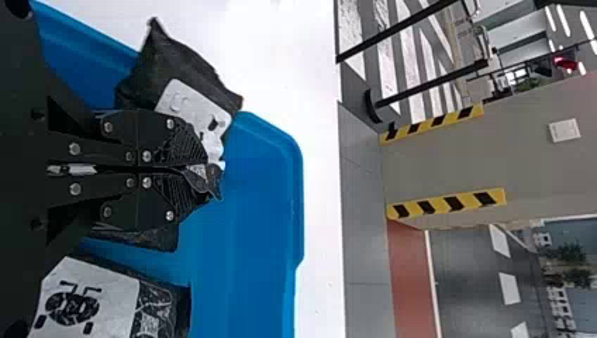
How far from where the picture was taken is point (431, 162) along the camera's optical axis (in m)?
2.189

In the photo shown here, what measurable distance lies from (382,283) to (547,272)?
7120mm

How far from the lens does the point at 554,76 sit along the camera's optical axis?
599.3cm

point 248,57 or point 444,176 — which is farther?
point 444,176

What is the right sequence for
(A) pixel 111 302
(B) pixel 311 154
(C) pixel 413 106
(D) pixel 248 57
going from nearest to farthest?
(A) pixel 111 302, (D) pixel 248 57, (B) pixel 311 154, (C) pixel 413 106

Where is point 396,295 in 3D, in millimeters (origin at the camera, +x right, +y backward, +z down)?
(667, -2167, 907)

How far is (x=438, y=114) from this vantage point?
14.528 ft

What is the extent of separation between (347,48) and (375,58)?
24.37 inches

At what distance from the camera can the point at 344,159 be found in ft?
6.702

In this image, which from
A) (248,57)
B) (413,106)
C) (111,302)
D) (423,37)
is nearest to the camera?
(111,302)

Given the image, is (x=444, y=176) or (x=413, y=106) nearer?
(x=444, y=176)

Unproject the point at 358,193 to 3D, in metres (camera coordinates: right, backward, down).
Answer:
(0.379, -2.086, 0.176)

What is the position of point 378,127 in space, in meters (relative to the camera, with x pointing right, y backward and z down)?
(0.648, -2.630, -0.347)

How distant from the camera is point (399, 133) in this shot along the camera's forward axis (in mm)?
2452

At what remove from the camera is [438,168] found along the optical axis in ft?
7.042

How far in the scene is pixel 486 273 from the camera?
4.510 meters

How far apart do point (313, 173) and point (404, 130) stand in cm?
215.1

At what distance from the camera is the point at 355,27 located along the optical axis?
107.83 inches

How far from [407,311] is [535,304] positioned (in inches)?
292.37

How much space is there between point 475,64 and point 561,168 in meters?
0.905

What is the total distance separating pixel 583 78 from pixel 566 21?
6.637 meters

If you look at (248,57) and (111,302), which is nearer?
(111,302)

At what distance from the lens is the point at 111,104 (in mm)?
218
